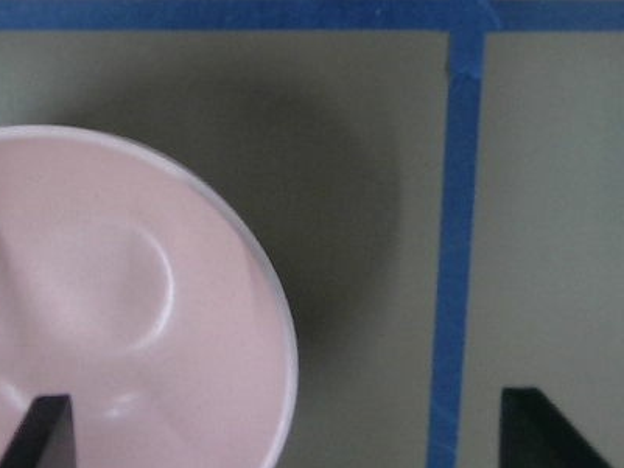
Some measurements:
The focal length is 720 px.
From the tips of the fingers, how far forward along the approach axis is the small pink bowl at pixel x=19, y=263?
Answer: 2.7 inches
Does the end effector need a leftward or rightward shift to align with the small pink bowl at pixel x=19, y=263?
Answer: left
